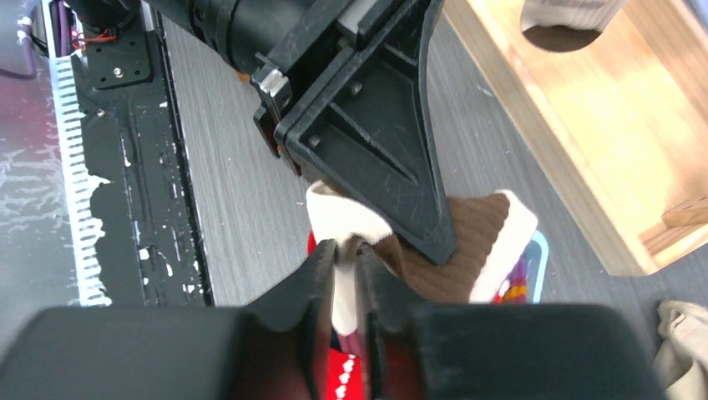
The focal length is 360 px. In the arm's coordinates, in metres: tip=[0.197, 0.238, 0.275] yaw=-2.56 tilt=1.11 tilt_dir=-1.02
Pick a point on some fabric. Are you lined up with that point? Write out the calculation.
Fabric: pixel (682, 356)
Going straight down, the gripper lands at: (342, 248)
Error right in the image ≈ 0.356 m
Error up in the image ≈ -0.082 m
Image right, in the arm's axes = (cos(yaw), sin(yaw)) = (cos(-2.56), sin(-2.56)) = (-0.836, -0.549)
Image up, in the arm's axes = (-sin(yaw), cos(yaw)) = (0.549, -0.836)
Move = error right × image right + error up × image up = 0.356 × (-0.836, -0.549) + (-0.082) × (0.549, -0.836) = (-0.343, -0.127) m
Target = tip + move = (0.197, 0.238) + (-0.343, -0.127) = (-0.146, 0.111) m
Length of the move = √((-0.343)² + (-0.127)²) = 0.366 m
Lined up (within 0.02 m)? 0.366 ≥ 0.02, so no
